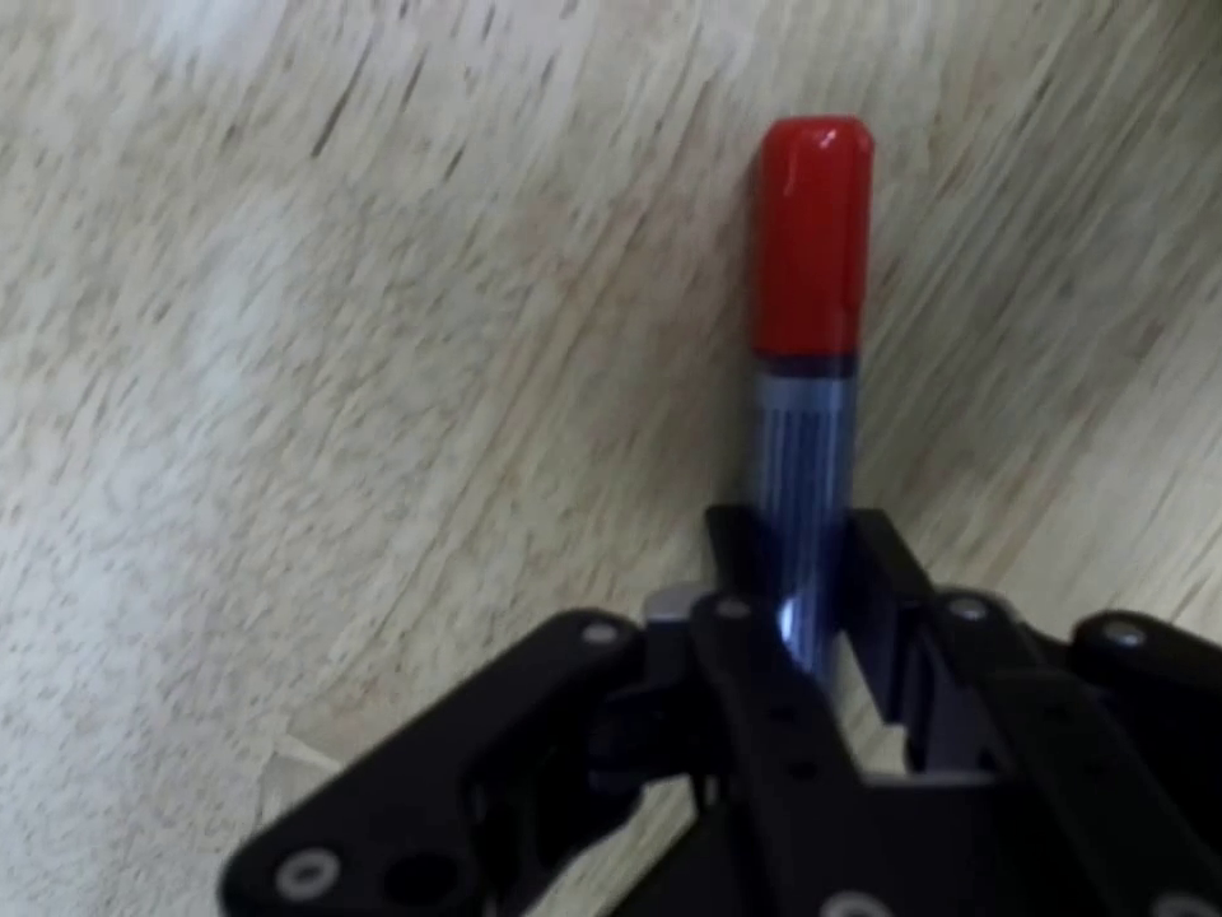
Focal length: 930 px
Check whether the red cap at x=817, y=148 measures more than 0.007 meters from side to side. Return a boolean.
true
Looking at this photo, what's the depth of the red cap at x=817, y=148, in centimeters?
14.4 centimeters
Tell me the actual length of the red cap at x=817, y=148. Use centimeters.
3.7 centimeters
